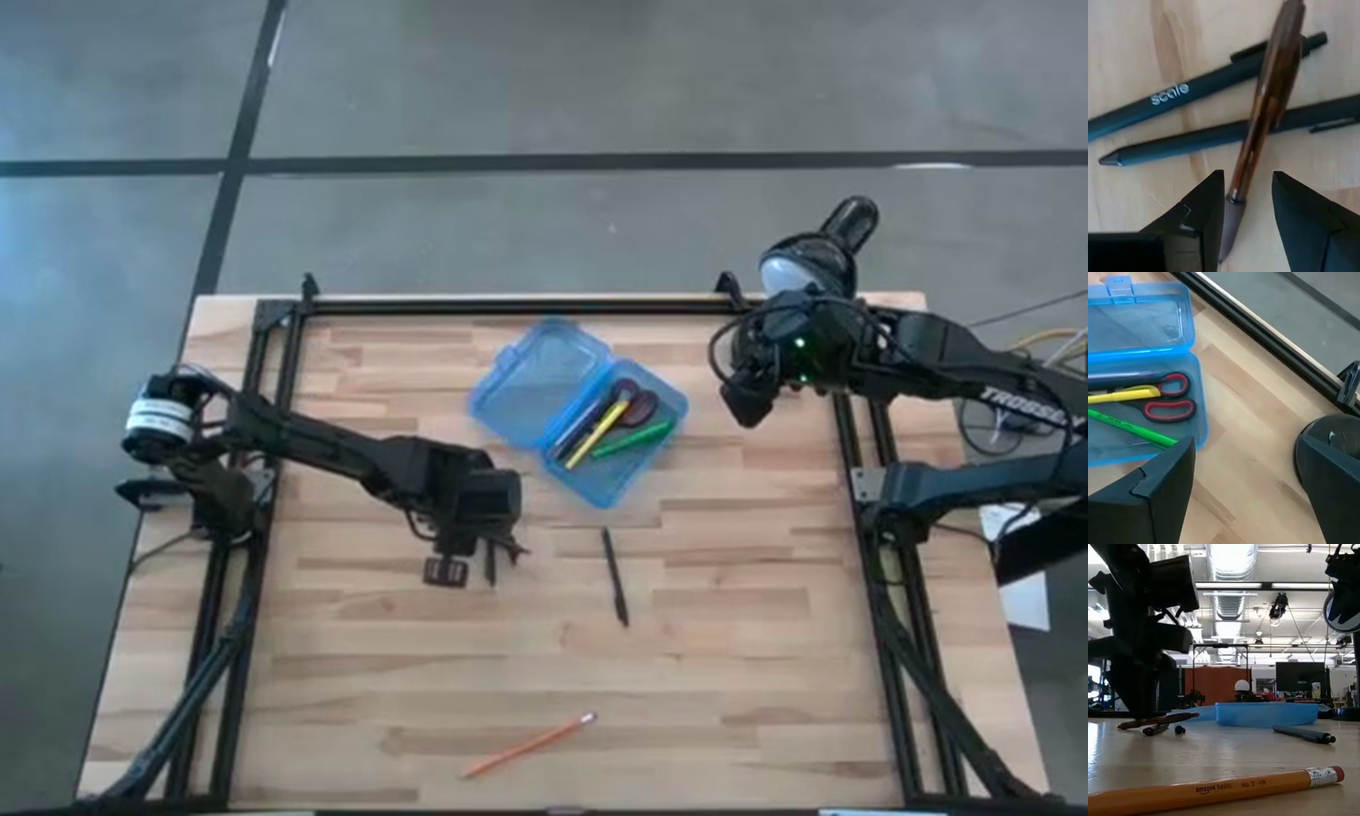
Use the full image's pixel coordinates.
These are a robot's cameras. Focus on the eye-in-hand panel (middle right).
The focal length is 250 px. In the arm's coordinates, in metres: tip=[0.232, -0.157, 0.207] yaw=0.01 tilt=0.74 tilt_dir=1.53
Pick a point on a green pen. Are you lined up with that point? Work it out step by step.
Green pen: pixel (1132, 426)
Where the gripper would land, going straight down: (1229, 486)
Offset right in the picture ≈ -0.126 m
Offset up in the picture ≈ 0.071 m
Picture right, in the arm's axes = (cos(yaw), sin(yaw)) = (cos(0.01), sin(0.01)) = (1.000, 0.010)
Picture up, in the arm's axes = (-sin(yaw), cos(yaw)) = (-0.010, 1.000)
Move = offset right * picture right + offset up * picture up = -0.126 * (1.000, 0.010) + 0.071 * (-0.010, 1.000) = (-0.127, 0.070) m
Goal = tip + move = (0.232, -0.157) + (-0.127, 0.070) = (0.105, -0.087) m
Length of the move = sqrt((-0.127)^2 + 0.070^2) = 0.145 m
Lined up (within 0.02 m)? 0.145 >= 0.02, so no
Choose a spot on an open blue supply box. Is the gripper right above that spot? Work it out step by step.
Open blue supply box: pixel (1112, 385)
Where the gripper would land, going straight down: (1229, 486)
Offset right in the picture ≈ -0.162 m
Offset up in the picture ≈ 0.129 m
Picture right, in the arm's axes = (cos(yaw), sin(yaw)) = (cos(0.01), sin(0.01)) = (1.000, 0.010)
Picture up, in the arm's axes = (-sin(yaw), cos(yaw)) = (-0.010, 1.000)
Move = offset right * picture right + offset up * picture up = -0.162 * (1.000, 0.010) + 0.129 * (-0.010, 1.000) = (-0.163, 0.127) m
Goal = tip + move = (0.232, -0.157) + (-0.163, 0.127) = (0.069, -0.030) m
Length of the move = sqrt((-0.163)^2 + 0.127^2) = 0.207 m
Lined up (within 0.02 m)? 0.207 >= 0.02, so no
